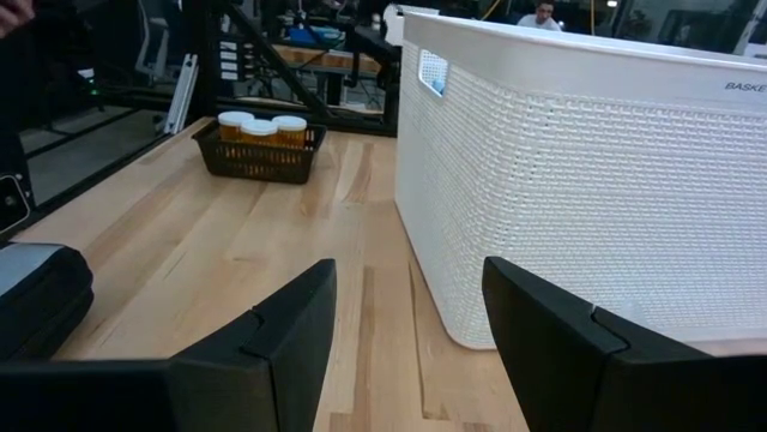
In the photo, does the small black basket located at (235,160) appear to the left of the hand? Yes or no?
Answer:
yes
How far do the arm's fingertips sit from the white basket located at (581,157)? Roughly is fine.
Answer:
15 cm
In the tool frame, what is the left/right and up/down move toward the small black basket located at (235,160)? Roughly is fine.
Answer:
19 cm left and 5 cm down
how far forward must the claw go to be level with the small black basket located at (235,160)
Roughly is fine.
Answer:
38 cm
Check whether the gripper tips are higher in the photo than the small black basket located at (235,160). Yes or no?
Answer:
no
